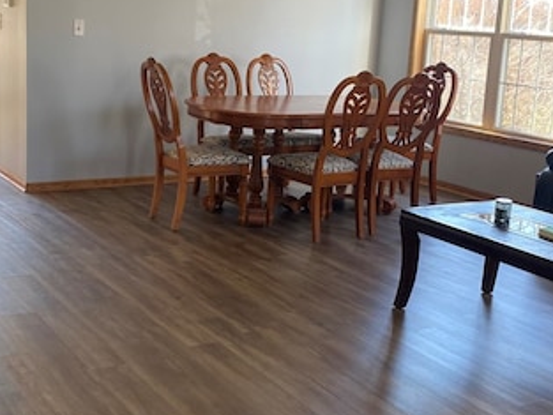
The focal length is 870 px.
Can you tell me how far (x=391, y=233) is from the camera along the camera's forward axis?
555 centimetres

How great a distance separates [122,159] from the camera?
6495 mm

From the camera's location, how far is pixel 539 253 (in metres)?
3.37

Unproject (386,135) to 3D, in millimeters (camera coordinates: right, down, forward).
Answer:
(709, -471, 5641)

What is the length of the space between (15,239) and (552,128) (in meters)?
3.81

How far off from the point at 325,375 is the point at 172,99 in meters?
2.35

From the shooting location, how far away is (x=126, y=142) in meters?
6.48

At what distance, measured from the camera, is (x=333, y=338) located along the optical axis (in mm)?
3693

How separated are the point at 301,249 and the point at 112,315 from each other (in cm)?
154

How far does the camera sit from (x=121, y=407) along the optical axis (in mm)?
2950

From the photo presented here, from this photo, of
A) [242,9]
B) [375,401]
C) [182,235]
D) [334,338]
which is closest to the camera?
[375,401]

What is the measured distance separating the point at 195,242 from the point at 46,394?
2.11m

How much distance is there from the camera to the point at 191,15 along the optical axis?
6566 mm

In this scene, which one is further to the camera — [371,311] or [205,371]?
[371,311]

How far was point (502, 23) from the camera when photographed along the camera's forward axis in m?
6.56

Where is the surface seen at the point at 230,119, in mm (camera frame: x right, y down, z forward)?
(-277, -531, 5193)

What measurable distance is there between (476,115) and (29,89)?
11.2 ft

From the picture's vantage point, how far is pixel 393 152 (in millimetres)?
5837

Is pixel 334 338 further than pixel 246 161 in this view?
No

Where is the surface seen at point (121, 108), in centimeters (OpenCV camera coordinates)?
(-116, -74, 640)

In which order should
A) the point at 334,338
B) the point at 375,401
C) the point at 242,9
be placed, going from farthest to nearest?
the point at 242,9
the point at 334,338
the point at 375,401

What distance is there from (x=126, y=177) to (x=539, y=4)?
330 centimetres

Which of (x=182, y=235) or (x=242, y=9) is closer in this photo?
(x=182, y=235)
